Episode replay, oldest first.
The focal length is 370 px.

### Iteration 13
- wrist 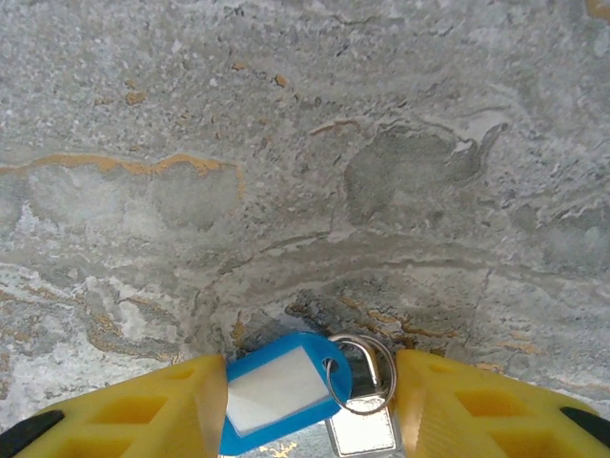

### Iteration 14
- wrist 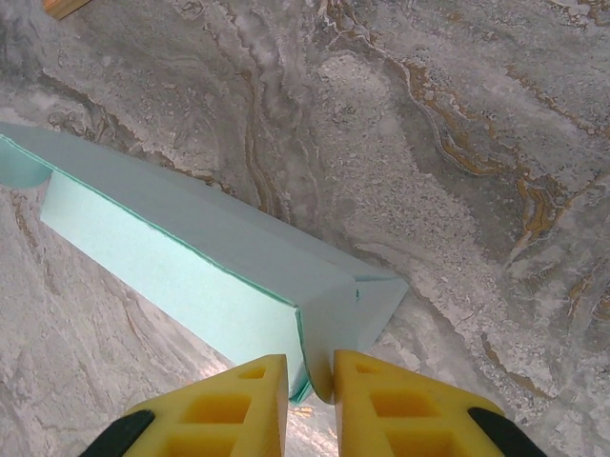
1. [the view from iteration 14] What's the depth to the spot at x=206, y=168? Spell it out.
two hundred sixty-nine millimetres
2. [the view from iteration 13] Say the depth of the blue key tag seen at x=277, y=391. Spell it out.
ninety-four millimetres
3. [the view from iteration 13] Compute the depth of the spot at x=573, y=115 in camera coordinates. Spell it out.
seventy-eight millimetres
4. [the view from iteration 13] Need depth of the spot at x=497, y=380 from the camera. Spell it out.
seventy-four millimetres
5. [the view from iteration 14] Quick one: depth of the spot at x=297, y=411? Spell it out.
two hundred seventeen millimetres
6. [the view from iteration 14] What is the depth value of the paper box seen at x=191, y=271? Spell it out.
one hundred thirty-two millimetres
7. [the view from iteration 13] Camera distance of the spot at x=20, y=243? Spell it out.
ninety-four millimetres
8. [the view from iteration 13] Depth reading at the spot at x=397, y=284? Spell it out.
ninety millimetres
